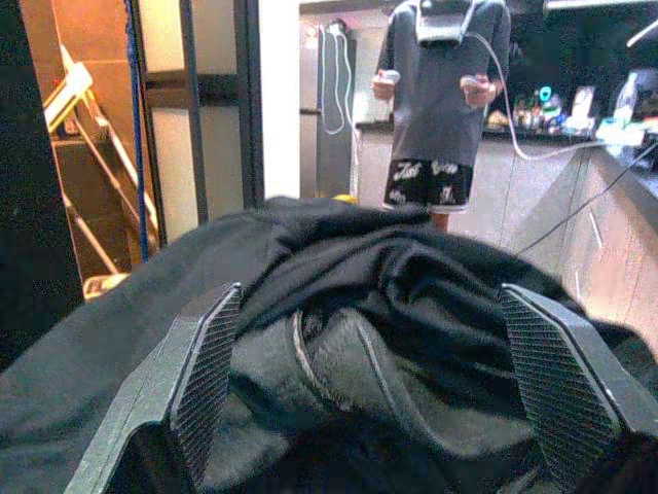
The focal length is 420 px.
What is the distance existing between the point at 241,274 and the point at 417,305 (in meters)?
0.075

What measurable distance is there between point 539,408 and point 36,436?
19.2 cm

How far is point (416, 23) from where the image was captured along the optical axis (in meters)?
1.233

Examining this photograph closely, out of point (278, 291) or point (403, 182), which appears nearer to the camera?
point (278, 291)

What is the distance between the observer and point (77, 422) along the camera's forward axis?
6.87 inches

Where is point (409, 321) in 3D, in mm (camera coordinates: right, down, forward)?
(29, 29, 149)

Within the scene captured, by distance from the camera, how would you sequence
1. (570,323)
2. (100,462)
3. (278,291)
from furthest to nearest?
(278,291) > (570,323) > (100,462)

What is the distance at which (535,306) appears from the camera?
9.8 centimetres

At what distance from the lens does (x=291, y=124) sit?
4.073 ft

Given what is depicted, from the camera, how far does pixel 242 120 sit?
1.101 metres

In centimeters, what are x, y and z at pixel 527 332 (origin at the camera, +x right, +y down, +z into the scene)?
(4.7, 2.2, 9.9)

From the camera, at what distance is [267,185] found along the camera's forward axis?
3.987ft

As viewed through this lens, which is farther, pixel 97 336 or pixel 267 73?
pixel 267 73

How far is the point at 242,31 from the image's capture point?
1022mm

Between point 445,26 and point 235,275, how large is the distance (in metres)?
1.248

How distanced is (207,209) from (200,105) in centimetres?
25.4

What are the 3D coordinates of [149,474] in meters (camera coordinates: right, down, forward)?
(-0.030, 0.039, 0.069)

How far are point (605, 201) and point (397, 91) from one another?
0.682m

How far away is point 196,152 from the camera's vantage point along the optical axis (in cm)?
101.1

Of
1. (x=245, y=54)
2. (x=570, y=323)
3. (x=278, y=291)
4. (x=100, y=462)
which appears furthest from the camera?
(x=245, y=54)

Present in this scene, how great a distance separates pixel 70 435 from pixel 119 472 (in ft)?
0.460

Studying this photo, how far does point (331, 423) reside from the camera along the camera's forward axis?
5.54 inches

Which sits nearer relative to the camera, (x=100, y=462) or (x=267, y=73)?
(x=100, y=462)
